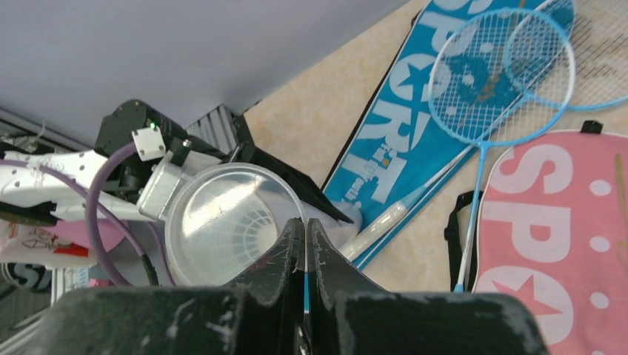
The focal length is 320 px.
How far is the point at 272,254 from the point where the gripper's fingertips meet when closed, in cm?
5.3

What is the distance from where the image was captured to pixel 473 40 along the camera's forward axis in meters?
0.544

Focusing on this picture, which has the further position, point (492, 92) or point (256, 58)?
point (256, 58)

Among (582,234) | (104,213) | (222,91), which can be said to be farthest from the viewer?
(222,91)

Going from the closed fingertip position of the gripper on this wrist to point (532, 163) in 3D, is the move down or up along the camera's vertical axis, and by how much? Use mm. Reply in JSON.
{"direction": "up", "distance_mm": 44}

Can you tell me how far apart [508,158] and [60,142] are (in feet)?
2.845

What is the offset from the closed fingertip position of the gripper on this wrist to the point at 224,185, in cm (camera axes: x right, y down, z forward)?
(-4.1, -1.8, 1.2)

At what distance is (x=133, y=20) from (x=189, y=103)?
0.717 ft

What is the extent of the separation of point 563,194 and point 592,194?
31mm

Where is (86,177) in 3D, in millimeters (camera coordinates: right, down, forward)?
(-269, -3, 374)

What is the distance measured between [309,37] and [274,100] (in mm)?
165

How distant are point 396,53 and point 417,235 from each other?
1.179 ft

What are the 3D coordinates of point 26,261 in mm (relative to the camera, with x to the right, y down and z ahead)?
(-591, 168, 649)

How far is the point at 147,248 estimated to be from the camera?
0.712 meters

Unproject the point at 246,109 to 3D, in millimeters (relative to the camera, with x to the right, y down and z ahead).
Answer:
(-172, -182, 821)

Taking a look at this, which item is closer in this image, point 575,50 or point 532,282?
point 532,282

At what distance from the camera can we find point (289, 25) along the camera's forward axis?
0.676 metres

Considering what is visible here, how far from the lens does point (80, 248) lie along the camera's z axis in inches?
28.53

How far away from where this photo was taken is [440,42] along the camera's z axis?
56.7 cm

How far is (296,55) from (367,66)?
0.190 metres

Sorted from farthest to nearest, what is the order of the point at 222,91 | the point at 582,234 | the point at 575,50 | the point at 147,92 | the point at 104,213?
the point at 222,91 > the point at 147,92 > the point at 575,50 > the point at 582,234 > the point at 104,213

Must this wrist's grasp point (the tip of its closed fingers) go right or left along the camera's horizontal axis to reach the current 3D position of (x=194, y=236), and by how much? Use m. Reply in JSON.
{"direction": "left", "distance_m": 0.055}

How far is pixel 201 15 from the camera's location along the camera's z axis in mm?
589

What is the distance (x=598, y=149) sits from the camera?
1.366ft

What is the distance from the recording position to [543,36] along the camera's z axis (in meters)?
0.498

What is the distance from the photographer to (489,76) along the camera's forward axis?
0.513m

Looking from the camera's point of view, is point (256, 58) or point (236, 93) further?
point (236, 93)
